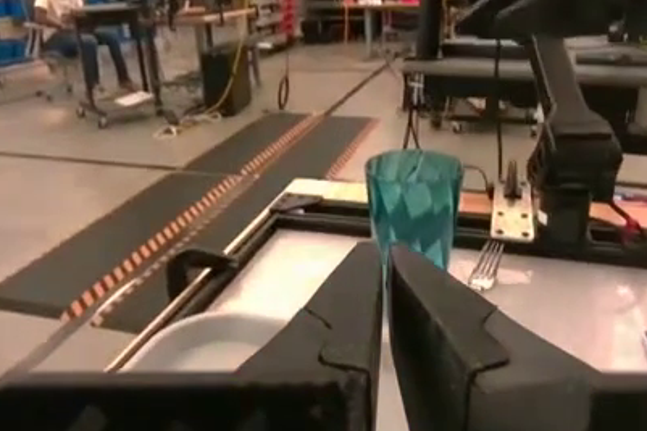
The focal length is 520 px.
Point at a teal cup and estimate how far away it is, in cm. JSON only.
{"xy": [400, 226], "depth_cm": 46.1}
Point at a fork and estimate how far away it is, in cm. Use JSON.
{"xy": [483, 278], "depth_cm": 64.4}
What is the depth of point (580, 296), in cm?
60.5
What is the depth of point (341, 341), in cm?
6.5
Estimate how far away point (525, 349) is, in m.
0.063
